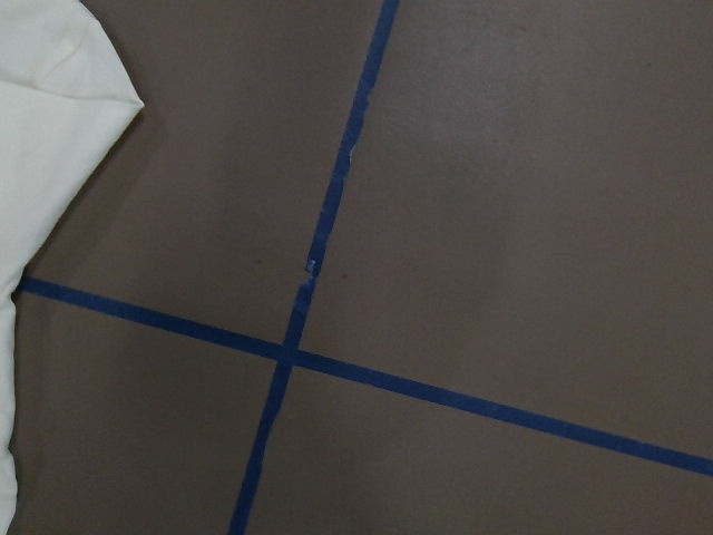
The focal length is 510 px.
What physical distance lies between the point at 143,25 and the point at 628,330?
0.368m

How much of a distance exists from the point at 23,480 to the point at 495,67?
0.396m

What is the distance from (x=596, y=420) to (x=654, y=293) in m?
0.089

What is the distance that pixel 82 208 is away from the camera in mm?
326

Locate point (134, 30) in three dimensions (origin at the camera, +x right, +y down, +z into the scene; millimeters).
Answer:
(-144, -152, 331)

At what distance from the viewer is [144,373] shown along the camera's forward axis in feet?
1.054

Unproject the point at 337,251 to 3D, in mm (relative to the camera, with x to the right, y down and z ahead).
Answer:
(-13, -9, 327)

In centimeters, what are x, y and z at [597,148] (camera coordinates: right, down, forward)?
(15.5, -7.6, 33.3)

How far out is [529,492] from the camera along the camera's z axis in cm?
32.3

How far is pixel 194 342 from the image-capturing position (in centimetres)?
32.3

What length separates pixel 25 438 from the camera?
319 mm

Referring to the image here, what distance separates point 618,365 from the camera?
1.075ft

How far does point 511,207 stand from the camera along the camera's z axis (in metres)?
0.330

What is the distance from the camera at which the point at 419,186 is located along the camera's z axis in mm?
330

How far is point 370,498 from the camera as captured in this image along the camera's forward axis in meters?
0.321

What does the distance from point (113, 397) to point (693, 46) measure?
0.437m

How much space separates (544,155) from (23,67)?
0.339 m

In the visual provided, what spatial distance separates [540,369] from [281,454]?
172 mm
